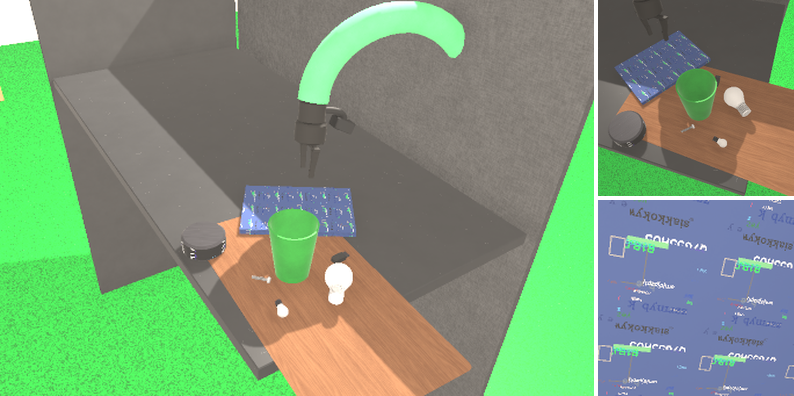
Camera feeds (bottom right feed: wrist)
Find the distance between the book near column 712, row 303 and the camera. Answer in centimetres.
17.0 cm
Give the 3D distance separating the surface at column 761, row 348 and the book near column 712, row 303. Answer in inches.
1.5 in
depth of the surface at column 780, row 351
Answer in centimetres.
18.6 cm
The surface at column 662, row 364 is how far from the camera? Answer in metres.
0.175 m
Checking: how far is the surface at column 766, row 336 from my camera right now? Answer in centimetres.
18.1 cm
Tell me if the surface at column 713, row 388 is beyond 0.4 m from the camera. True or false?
false
